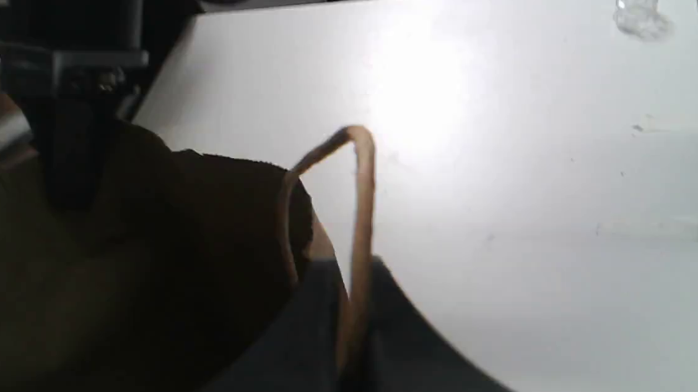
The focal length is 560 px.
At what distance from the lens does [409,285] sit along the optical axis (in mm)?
500

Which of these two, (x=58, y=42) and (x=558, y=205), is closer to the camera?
(x=58, y=42)

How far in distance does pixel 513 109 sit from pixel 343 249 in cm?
22.4

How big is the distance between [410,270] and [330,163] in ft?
0.530

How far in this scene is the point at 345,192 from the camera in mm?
578

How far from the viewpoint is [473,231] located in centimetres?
50.9

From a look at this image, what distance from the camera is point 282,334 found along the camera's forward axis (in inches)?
3.35

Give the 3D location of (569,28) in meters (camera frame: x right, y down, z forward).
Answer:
(0.239, -0.183, 0.607)

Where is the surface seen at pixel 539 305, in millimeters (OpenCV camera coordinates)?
(152, 87, 457)

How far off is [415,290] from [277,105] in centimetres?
31.0

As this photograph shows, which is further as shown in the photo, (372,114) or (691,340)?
(372,114)

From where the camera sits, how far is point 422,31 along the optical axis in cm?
67.7

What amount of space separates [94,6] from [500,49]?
47.2 cm

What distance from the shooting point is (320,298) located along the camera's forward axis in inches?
3.77

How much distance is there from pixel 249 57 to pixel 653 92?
49.1cm

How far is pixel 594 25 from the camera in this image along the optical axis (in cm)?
59.8

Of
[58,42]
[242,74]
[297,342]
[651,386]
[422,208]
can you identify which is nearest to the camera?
[297,342]

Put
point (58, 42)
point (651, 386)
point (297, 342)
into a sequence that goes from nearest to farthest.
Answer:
point (297, 342), point (58, 42), point (651, 386)

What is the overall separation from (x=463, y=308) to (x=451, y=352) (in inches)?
16.05

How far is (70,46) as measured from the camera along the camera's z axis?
256 millimetres

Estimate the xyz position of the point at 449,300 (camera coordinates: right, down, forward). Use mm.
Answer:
(85, 88, 482)

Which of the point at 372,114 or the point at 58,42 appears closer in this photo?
the point at 58,42

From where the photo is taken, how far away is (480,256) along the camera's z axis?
495 mm
